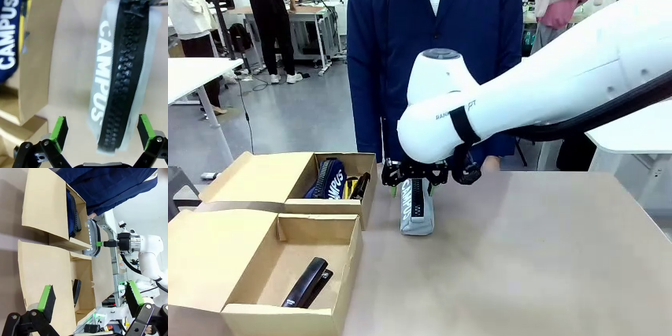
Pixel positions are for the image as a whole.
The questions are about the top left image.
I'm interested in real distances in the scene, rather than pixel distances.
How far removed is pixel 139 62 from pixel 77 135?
0.21 m

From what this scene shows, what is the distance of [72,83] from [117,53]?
13.1 centimetres

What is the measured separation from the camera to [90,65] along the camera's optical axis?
214mm

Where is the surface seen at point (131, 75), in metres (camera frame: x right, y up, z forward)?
(0.043, 0.008, 0.108)

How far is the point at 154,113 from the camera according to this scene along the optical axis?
20.5 centimetres

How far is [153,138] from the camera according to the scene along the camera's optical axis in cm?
8.8

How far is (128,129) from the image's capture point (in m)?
0.13

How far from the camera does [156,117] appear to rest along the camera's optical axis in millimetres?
205

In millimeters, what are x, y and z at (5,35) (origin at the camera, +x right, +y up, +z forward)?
(-158, 96, 206)

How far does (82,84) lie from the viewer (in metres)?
0.23

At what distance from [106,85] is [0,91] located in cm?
26.3

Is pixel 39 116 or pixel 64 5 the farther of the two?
pixel 39 116

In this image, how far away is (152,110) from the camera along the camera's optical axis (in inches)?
8.03

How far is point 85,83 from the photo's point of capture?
0.22m

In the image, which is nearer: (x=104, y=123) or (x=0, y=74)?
(x=104, y=123)

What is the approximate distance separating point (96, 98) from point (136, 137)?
0.401 ft

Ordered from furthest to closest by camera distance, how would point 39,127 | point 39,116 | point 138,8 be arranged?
point 39,116
point 39,127
point 138,8
